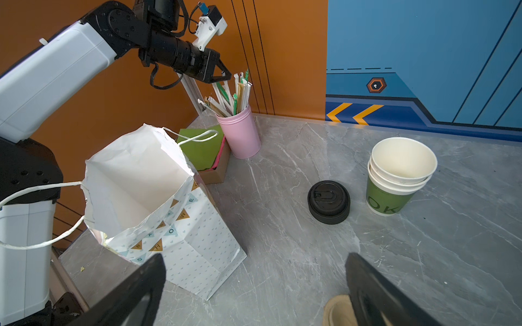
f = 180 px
If you push the green bottom cup sideways from its left side, as seen from the camera, does it move away from the gripper or toward the gripper?
away from the gripper
Would the green bottom cup get closer to the centre if the camera's view shifted left?
no
Pulling the bag seen at [147, 183] to centre it in the picture: is the leading edge its right or left side?
right
